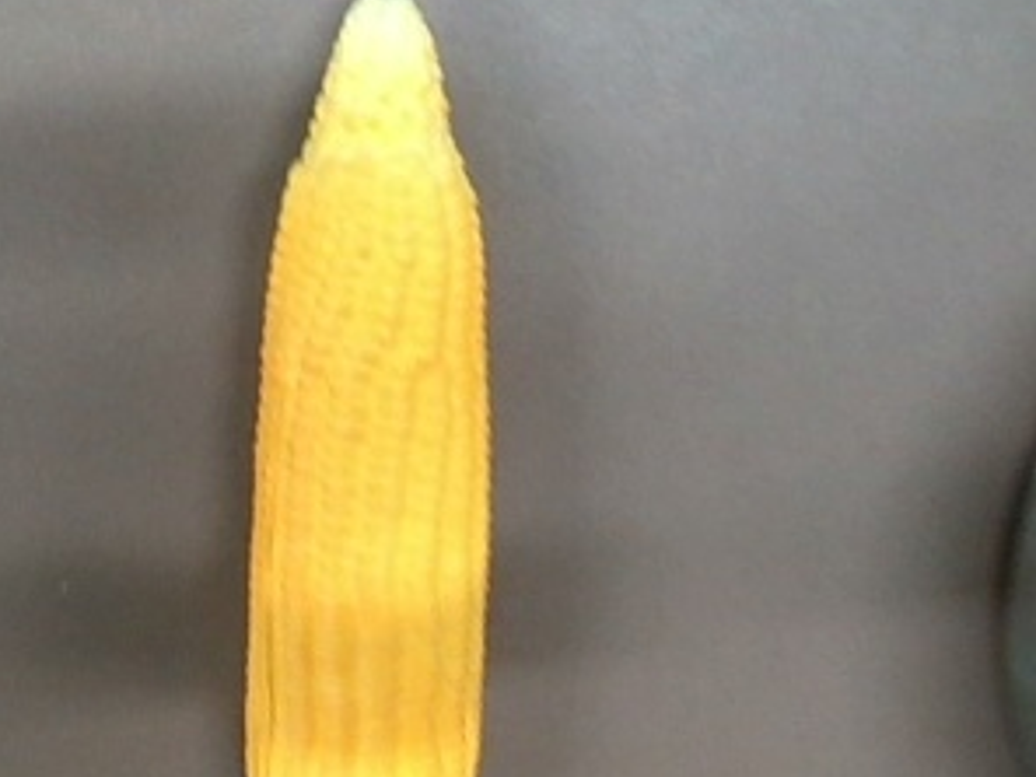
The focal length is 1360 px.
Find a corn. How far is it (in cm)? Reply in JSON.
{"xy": [369, 554], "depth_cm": 26.1}
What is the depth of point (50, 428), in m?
0.296
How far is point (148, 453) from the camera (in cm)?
29.8
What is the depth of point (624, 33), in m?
0.273
